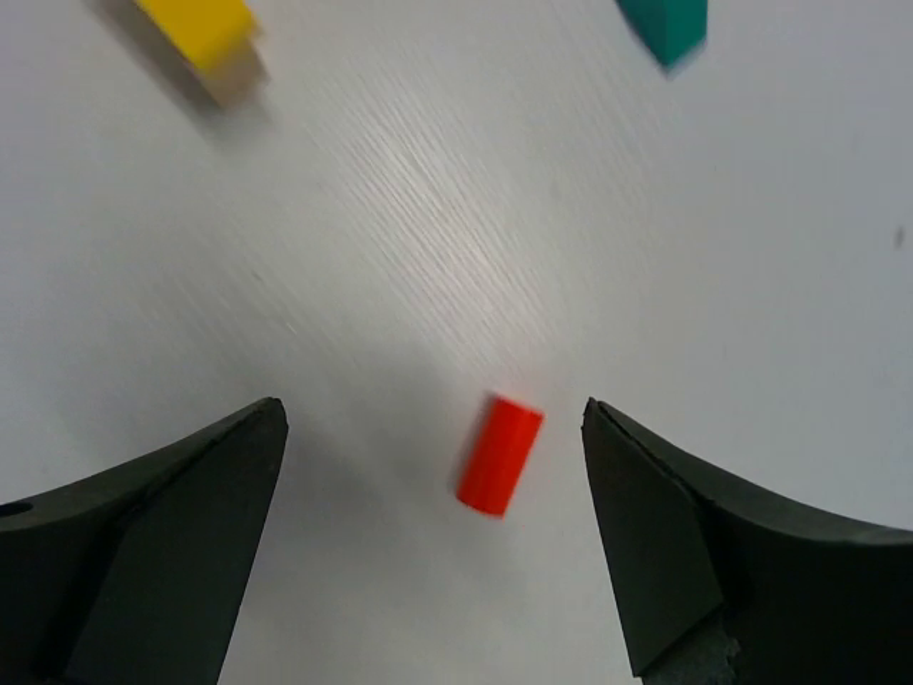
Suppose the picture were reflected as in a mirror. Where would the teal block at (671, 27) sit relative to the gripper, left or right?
left

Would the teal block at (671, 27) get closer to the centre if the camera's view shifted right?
yes

